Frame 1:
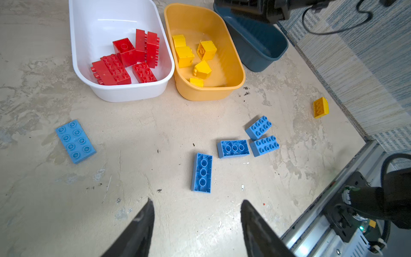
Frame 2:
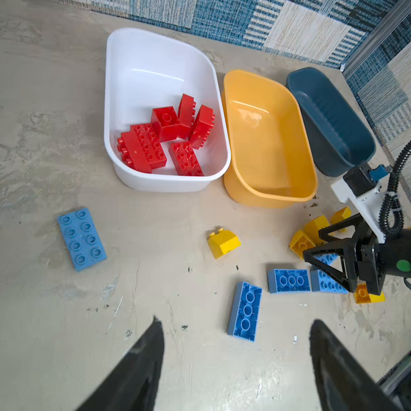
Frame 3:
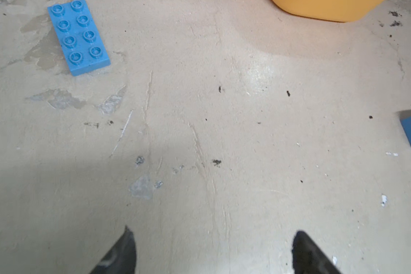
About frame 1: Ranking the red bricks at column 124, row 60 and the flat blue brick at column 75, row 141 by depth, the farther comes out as the red bricks.
